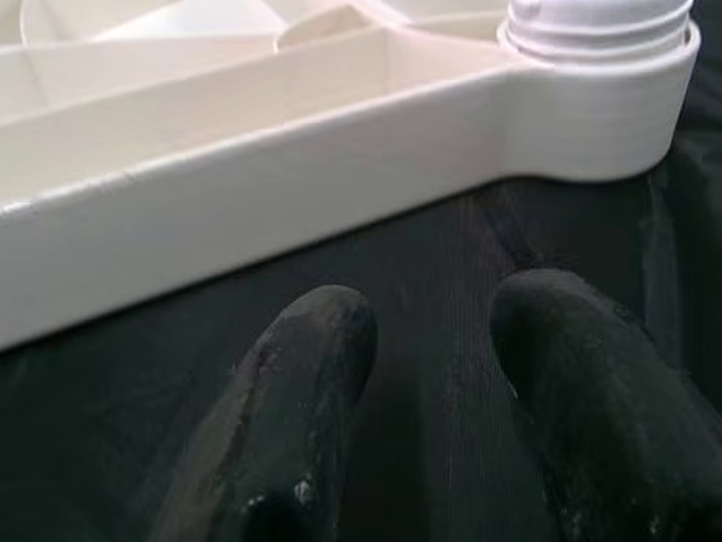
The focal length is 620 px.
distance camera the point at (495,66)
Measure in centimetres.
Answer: 14.6 centimetres.
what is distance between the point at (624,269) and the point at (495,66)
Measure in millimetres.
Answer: 57 millimetres.
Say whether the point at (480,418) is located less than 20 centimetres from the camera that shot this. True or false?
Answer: True.
